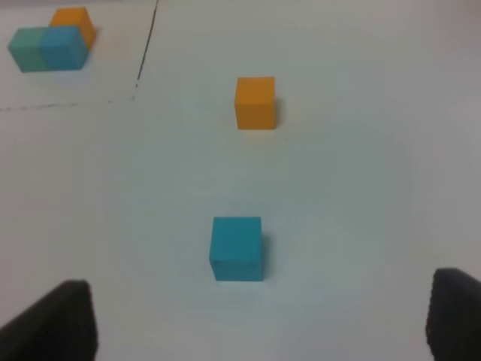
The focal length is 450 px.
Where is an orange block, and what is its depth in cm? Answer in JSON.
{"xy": [255, 102], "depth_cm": 47.3}
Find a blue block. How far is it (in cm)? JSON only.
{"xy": [237, 249], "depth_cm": 36.2}
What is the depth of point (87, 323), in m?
0.12
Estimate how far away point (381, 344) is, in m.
0.34
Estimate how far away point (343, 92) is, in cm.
52.1
